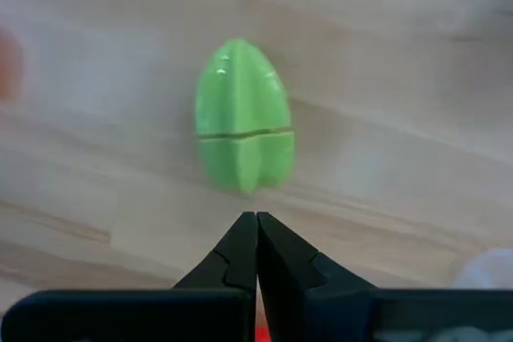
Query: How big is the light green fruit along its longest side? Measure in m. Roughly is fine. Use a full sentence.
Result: From one end to the other, the light green fruit is roughly 0.07 m.
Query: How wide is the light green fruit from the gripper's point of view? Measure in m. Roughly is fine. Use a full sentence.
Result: The physical width of the light green fruit comes out to 0.05 m.
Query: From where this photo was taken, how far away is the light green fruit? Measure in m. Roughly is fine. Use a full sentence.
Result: In this image, the depth of the light green fruit is roughly 0.15 m.
